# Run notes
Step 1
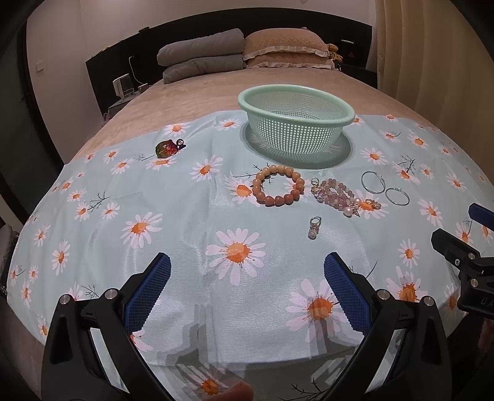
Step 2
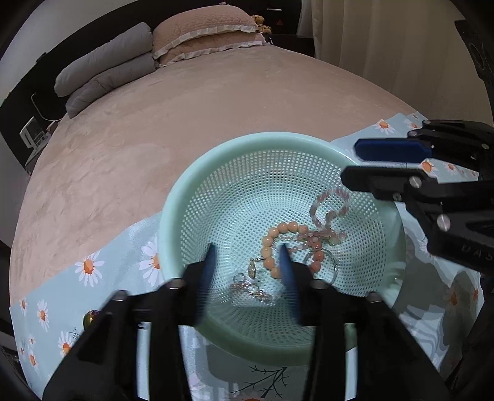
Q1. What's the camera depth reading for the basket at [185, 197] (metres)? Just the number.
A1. 0.153

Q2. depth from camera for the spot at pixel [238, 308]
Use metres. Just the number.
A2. 0.158

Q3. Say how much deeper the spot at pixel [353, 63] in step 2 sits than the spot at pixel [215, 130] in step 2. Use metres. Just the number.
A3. 0.584

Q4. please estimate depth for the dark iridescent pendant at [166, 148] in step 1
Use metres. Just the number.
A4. 0.336

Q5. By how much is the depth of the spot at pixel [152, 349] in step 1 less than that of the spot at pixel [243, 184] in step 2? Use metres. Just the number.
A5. 0.101

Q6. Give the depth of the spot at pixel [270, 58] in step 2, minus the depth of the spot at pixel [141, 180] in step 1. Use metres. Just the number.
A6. 0.363

